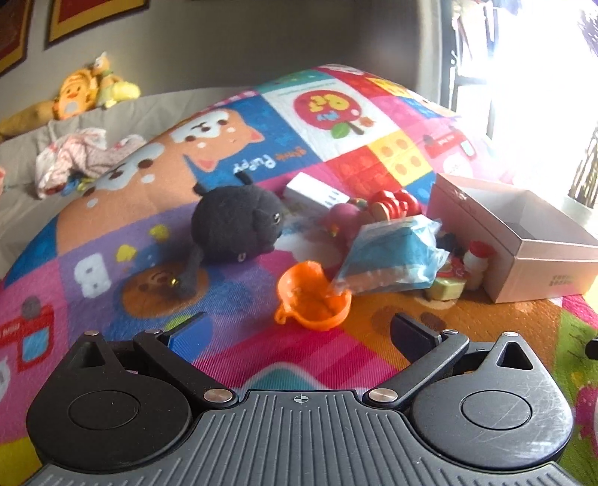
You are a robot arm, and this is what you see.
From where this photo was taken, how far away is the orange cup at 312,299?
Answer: Around 200 mm.
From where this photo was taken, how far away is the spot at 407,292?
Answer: Around 228 mm.
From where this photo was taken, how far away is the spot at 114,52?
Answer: Around 884 mm.
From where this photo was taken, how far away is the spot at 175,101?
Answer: Around 934 mm.
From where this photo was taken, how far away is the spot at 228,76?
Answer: Around 1055 mm.
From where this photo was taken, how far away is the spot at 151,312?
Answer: Around 195 mm.
